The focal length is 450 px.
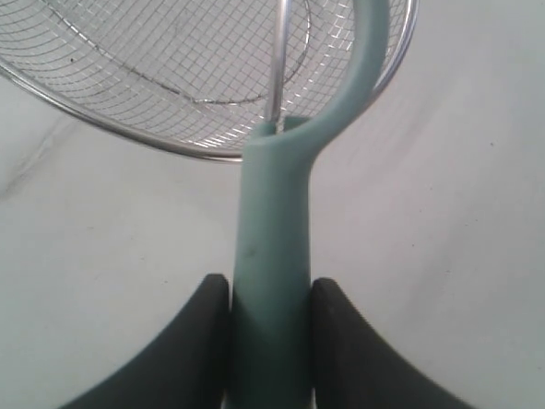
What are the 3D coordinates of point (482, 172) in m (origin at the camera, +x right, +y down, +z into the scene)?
(0.133, -0.020, 0.290)

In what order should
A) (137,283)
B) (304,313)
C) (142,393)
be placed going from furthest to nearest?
(137,283) > (304,313) > (142,393)

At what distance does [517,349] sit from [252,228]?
243 mm

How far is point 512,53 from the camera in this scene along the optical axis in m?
0.298

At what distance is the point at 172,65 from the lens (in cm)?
28.0

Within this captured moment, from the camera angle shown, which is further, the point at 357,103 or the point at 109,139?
the point at 109,139

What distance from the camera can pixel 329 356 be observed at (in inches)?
3.51

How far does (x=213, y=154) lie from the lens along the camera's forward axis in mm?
218

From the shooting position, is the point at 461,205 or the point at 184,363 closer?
the point at 184,363

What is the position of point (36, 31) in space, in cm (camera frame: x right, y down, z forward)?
(-14.2, -10.4, 27.2)

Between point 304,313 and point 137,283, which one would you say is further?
point 137,283

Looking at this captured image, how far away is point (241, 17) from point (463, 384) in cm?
26.3

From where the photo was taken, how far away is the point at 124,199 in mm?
273

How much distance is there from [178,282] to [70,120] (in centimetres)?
11.8

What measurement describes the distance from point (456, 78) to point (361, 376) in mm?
267

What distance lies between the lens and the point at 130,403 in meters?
0.066

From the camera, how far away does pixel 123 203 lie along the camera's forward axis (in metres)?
0.273

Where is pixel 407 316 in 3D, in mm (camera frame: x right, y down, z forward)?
(82, 68, 280)

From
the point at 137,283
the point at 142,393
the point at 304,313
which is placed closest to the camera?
the point at 142,393

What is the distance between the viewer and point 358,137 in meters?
0.287

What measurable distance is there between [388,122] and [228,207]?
0.378 feet

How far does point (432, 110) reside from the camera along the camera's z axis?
11.48 inches

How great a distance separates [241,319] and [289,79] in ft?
0.662
